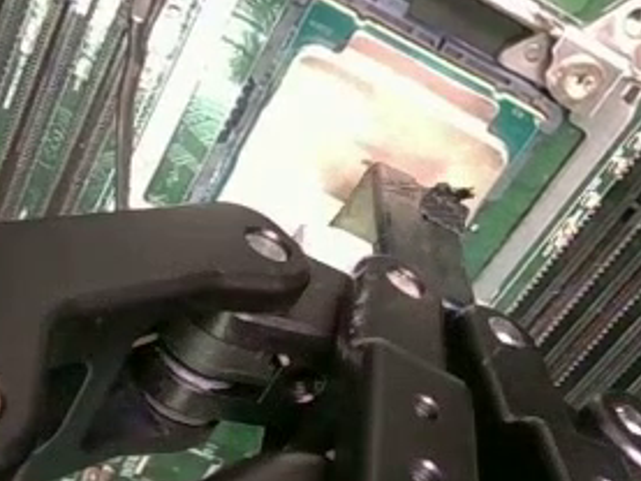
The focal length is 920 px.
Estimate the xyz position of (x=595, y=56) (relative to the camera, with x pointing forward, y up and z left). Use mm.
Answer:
(153, 31, -46)

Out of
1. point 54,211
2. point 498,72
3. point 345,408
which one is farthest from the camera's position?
point 54,211

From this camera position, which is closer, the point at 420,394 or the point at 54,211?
the point at 420,394

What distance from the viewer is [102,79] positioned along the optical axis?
0.163m

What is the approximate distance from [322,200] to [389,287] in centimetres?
5.0

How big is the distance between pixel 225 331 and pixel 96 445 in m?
0.019

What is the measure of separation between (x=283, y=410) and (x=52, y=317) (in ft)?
0.128

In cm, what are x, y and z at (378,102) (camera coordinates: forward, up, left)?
(15.8, 2.3, -1.0)

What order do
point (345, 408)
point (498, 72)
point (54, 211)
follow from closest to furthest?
point (345, 408), point (498, 72), point (54, 211)

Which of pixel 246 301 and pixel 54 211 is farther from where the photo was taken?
pixel 54 211

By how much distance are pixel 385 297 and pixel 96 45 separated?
75 millimetres

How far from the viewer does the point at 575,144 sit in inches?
6.55

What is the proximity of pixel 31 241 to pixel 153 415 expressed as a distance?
0.090 feet

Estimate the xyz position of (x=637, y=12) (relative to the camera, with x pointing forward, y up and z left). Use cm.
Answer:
(15.4, 3.8, -5.3)

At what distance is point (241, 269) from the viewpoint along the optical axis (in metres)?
0.106

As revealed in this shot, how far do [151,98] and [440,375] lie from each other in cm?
8.6

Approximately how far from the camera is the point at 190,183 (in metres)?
0.173

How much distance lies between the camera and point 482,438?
110mm

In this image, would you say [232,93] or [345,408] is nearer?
[345,408]

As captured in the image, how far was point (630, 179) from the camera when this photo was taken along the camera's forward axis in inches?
6.75

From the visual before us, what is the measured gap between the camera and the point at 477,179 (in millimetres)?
165

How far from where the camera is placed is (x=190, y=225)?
109mm

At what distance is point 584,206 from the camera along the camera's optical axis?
0.573 ft
